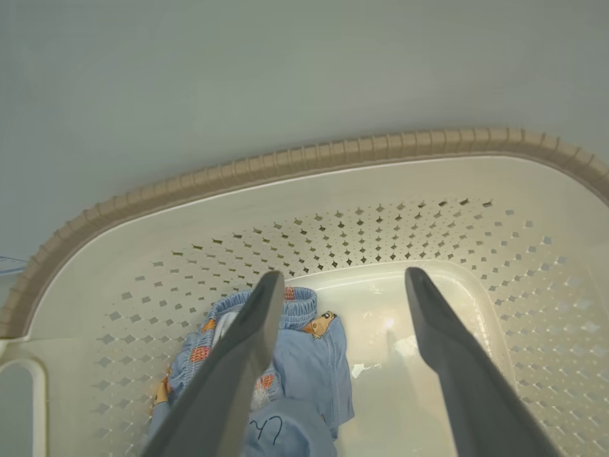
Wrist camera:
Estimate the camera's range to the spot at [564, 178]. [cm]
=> The spot at [564, 178] sits about 10.2 cm away.
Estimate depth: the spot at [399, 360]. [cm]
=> I'd say 19.5 cm.
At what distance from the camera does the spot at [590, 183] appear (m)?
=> Roughly 0.096 m from the viewpoint.
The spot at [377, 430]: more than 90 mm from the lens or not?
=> Yes.
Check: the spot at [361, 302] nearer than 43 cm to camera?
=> Yes.
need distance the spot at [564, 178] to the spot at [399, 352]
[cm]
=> Straight line: 14.1 cm.
